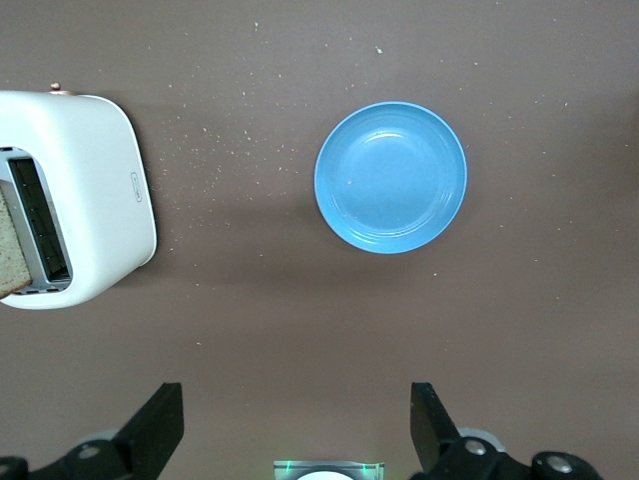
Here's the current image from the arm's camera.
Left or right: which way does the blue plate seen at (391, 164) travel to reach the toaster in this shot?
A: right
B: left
B
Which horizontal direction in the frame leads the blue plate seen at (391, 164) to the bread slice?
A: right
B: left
B
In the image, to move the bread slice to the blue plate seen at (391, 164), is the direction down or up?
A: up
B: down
A
